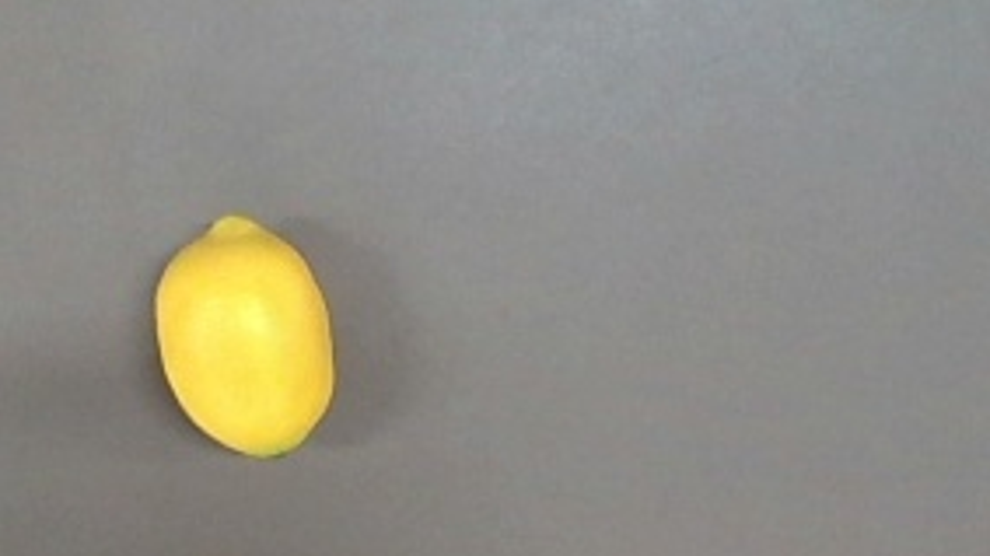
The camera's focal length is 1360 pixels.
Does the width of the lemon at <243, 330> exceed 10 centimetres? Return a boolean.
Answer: False
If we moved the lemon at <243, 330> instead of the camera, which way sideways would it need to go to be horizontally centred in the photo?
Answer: Right.
